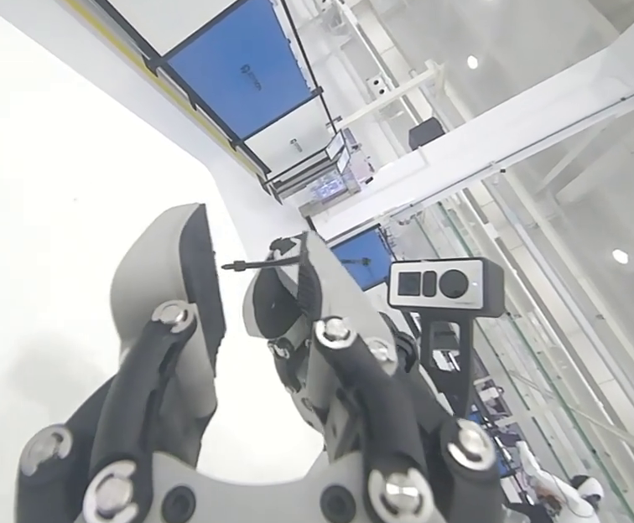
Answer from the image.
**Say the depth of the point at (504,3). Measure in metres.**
3.510 m

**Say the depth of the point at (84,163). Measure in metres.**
0.375 m

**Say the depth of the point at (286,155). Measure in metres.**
4.019 m

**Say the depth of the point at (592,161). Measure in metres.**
3.843 m

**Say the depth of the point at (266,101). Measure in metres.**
3.034 m

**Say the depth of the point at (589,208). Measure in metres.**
4.154 m

